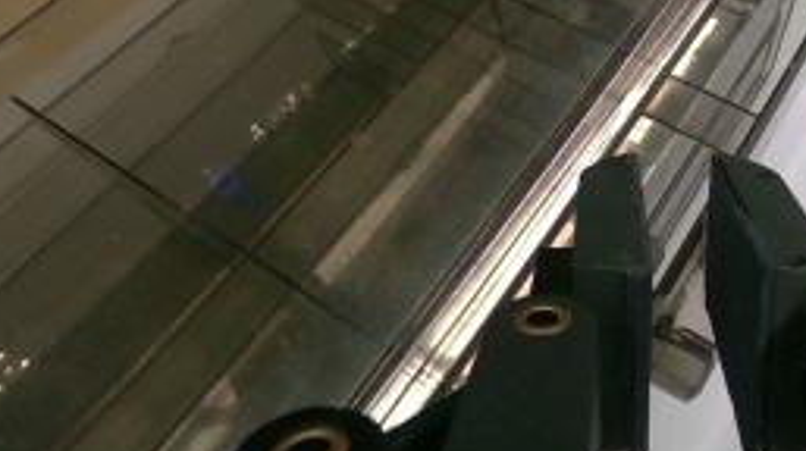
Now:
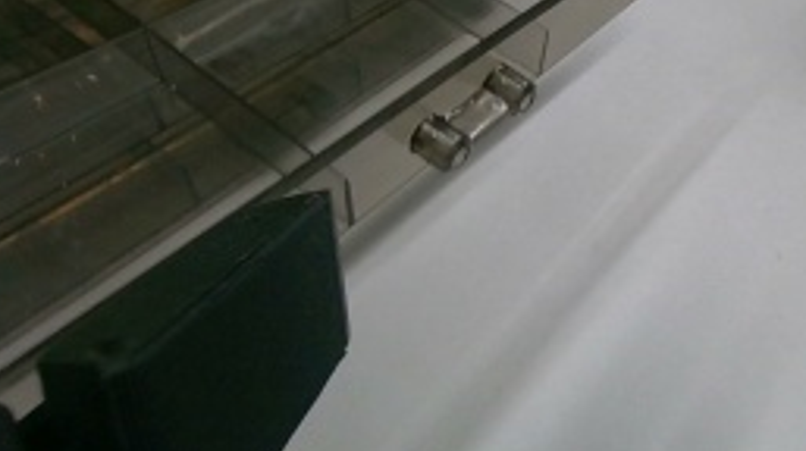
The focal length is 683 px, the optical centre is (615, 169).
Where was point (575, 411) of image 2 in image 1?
out of view
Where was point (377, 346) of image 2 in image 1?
out of view
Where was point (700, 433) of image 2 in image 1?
out of view
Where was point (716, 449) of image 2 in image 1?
out of view
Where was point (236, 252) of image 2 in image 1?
on the gripper
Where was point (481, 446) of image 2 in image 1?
out of view
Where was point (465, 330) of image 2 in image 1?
out of view
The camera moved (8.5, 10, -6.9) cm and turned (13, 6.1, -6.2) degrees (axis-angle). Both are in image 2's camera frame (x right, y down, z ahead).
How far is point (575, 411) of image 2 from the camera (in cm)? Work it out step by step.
In image 1: out of view, so can't triangulate
Depth: about 20.8 cm
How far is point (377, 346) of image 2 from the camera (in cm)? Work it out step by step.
In image 1: out of view, so can't triangulate
Depth: about 21.1 cm
